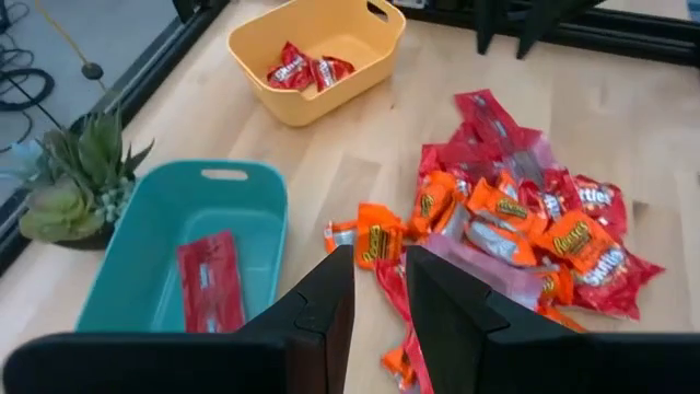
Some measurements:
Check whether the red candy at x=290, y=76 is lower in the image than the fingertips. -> no
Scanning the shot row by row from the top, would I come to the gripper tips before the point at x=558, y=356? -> yes
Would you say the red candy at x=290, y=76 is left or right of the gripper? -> left
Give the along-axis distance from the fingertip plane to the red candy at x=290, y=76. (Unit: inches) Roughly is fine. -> 16 inches
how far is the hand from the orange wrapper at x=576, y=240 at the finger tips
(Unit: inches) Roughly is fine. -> 12 inches
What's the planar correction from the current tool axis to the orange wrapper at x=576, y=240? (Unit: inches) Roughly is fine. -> right: 8 inches and down: 4 inches
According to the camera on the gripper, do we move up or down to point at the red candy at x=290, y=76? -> up
